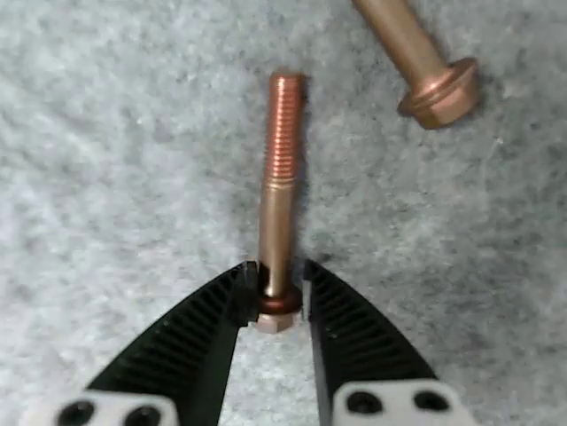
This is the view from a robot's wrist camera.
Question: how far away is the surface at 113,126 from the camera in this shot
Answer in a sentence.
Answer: The estimated depth of the surface at 113,126 from the camera is 0.114 meters.

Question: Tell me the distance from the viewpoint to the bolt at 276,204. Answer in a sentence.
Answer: Seen from the camera, the bolt at 276,204 lies at a depth of 0.111 meters.

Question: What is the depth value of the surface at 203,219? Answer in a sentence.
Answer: The z-distance from the camera to the surface at 203,219 is 0.124 meters.

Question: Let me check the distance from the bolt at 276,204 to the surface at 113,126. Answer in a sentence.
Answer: In the real scene, the bolt at 276,204 and the surface at 113,126 are separated by 0.051 meters, point to point.

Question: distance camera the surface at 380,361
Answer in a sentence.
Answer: The range from the camera to the surface at 380,361 is 0.085 meters.

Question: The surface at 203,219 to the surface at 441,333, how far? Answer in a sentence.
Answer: The 3D distance between the surface at 203,219 and the surface at 441,333 comes to 0.090 meters.

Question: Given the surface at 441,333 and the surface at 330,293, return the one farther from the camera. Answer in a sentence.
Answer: Of the surface at 441,333 and the surface at 330,293, the one farther from the camera is the surface at 441,333.

